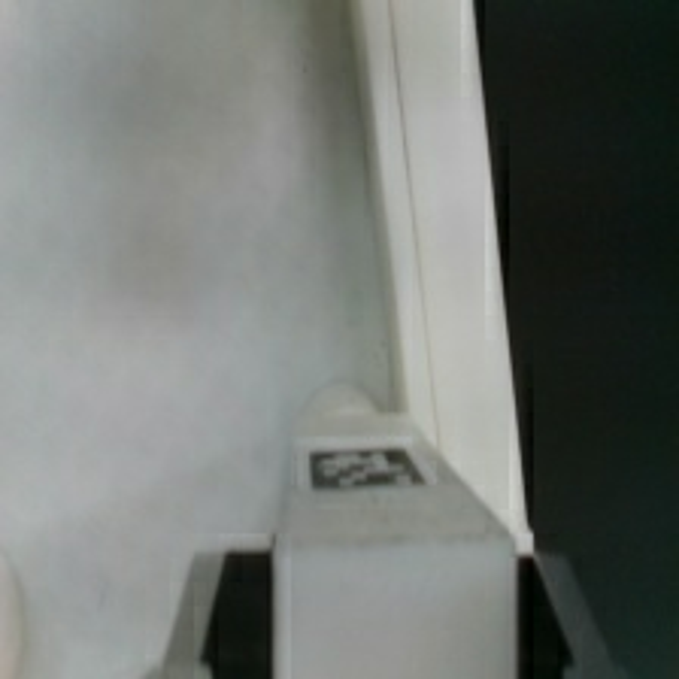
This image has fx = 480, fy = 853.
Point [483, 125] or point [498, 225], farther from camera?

Point [498, 225] is farther.

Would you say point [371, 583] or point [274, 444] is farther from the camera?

The more distant is point [274, 444].

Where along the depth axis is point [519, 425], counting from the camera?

It's about 15.7 cm away.

